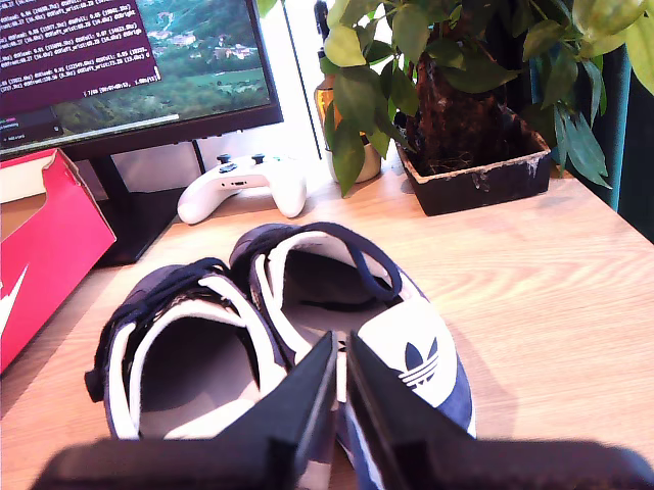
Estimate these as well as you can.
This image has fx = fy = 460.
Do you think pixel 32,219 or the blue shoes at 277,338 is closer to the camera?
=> The blue shoes at 277,338
